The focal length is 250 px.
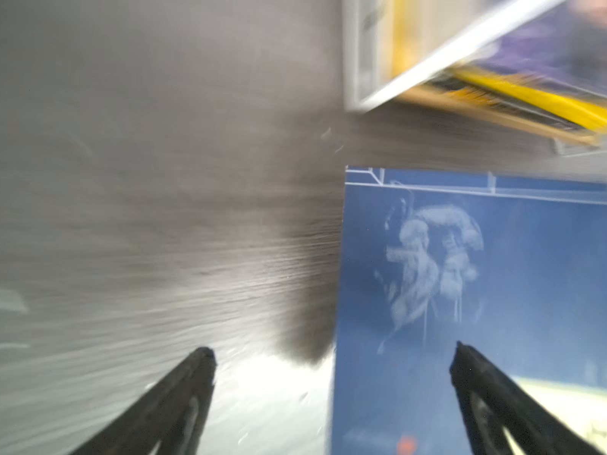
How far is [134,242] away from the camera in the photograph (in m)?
0.130

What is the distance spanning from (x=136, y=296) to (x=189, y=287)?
0.022 metres

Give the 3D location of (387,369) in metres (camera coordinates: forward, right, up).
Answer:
(0.112, 0.038, -0.059)

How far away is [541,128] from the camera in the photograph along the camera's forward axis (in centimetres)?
19.4

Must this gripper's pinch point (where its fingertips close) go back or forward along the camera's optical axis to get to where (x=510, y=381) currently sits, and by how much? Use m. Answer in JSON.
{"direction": "back", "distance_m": 0.025}

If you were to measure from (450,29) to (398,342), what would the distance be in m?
0.137

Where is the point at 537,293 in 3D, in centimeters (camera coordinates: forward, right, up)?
(10.1, 10.2, -2.7)

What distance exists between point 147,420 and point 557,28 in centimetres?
23.1

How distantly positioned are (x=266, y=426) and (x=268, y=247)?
100 mm

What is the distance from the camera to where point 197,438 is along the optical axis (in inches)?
3.62

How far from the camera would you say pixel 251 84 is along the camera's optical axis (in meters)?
0.144

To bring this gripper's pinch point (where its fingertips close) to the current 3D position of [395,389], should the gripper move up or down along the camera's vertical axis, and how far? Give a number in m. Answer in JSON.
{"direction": "down", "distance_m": 0.020}

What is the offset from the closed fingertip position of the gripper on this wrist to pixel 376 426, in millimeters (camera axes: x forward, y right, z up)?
(17, 23, -36)

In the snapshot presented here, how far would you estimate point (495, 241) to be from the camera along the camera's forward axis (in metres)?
0.104

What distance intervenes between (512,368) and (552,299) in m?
0.033

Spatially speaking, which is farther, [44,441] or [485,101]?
[485,101]

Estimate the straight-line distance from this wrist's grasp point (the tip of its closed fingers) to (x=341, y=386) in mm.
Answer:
28

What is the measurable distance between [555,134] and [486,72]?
16.0 cm

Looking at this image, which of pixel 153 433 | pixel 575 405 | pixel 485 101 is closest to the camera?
pixel 153 433

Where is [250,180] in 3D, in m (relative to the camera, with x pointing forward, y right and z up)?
(0.147, -0.029, 0.025)

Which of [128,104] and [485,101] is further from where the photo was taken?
[485,101]

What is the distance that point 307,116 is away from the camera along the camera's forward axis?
15.7 cm

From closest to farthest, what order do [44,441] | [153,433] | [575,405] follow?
1. [153,433]
2. [575,405]
3. [44,441]

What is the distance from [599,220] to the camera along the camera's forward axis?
0.317 ft

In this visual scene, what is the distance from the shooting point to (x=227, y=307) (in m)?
0.146

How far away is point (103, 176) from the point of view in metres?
0.124

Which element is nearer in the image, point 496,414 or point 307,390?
point 496,414
